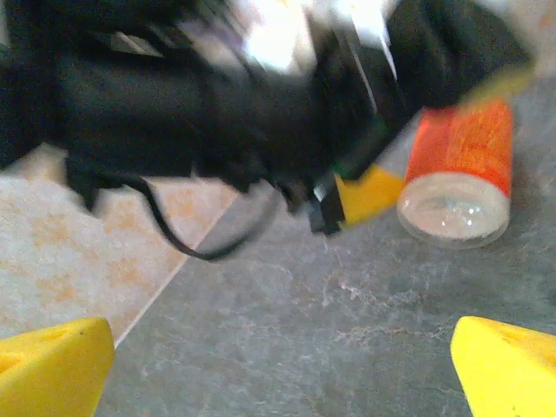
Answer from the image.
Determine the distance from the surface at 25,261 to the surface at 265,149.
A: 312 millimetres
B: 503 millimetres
B
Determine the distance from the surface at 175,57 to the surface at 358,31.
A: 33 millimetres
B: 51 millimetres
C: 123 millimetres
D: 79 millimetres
D
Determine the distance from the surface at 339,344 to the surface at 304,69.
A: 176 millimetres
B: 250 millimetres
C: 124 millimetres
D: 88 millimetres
A
